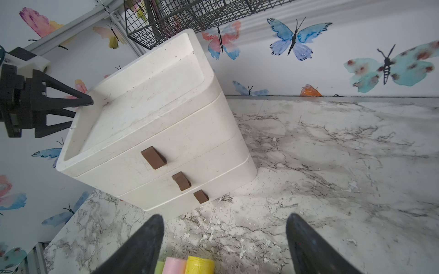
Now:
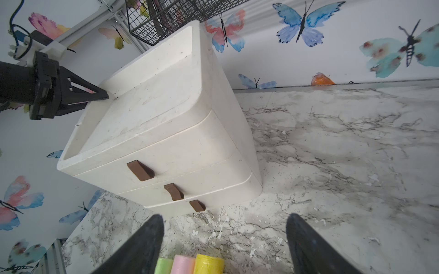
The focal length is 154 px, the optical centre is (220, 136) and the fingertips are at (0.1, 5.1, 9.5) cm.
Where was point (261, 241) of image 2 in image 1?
[251, 243]
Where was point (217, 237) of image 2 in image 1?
[208, 240]
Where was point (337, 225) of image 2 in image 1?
[320, 228]
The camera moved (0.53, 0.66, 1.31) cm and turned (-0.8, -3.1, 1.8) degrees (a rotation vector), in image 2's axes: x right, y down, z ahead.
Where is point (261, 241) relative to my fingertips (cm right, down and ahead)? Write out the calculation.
Same point in image 1: (251, 243)
Lens distortion: small
Corrected for the turn = (251, 243) rotated by (0.8, 3.1, -1.8) degrees = (263, 240)
Shift in x = 263 − 261 = 2 px, too small to triangulate
Depth by eye ≈ 27.9 cm
Right of the camera ≈ 7.5 cm
Down from the camera ≈ 17.9 cm
Offset = (right, down, depth) − fingertips = (7.5, 17.9, 27.9) − (0.1, 5.1, 9.5) = (7.4, 12.8, 18.4) cm
Between the fingers? no
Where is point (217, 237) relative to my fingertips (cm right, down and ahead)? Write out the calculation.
Same point in image 1: (208, 240)
Lens distortion: small
Corrected for the turn = (208, 240) rotated by (0.8, 3.1, -1.8) degrees = (220, 237)
Shift in x = 220 − 217 = 3 px, too small to triangulate
Depth by eye ≈ 31.6 cm
Right of the camera ≈ -0.7 cm
Down from the camera ≈ 19.5 cm
Offset = (right, down, depth) − fingertips = (-0.7, 19.5, 31.6) − (0.1, 5.1, 9.5) = (-0.8, 14.4, 22.1) cm
Between the fingers? no
